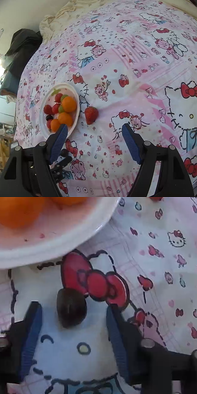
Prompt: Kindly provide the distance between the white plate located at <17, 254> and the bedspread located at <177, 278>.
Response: 12.9 cm

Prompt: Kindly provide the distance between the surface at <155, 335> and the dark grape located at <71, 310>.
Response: 7.0 cm

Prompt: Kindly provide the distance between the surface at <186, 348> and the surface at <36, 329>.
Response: 11.9 cm

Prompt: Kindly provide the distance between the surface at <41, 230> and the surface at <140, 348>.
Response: 10.5 cm

